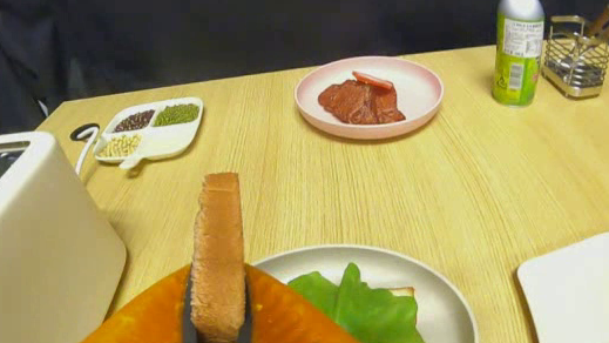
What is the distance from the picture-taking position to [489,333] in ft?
0.780

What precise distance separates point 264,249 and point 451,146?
0.842 ft

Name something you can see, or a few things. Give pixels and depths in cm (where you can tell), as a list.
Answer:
- round plate (455, 333): 23.2 cm
- white tray (590, 297)
- greens (367, 309)
- orange mat (144, 333): 9.4 cm

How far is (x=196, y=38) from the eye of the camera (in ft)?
2.419

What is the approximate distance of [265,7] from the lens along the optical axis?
67.9cm

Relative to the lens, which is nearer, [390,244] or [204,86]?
[390,244]

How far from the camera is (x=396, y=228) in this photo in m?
0.344

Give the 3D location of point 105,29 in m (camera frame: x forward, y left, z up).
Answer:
(0.735, 0.448, 0.366)

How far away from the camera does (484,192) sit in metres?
0.367

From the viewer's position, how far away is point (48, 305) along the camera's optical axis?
7.58 inches

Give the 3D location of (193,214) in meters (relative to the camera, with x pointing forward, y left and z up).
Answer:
(0.379, 0.111, -0.052)

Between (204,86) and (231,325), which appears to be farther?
(204,86)

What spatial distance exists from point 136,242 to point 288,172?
184 mm

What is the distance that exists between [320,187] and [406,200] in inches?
3.60

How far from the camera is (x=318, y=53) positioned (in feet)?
2.435

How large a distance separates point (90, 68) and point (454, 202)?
2.892 ft

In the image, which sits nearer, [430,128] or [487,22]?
[430,128]

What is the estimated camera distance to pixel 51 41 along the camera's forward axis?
0.780m
